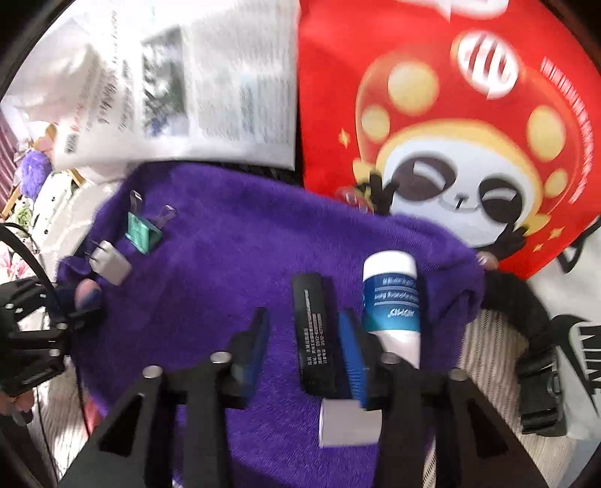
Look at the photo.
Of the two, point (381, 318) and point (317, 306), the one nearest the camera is point (381, 318).
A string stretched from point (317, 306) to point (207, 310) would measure 3.1 inches.
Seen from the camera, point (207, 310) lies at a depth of 5.9 inches.
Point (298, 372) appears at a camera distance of 5.1 inches.
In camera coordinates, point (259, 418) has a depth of 4.5 inches.
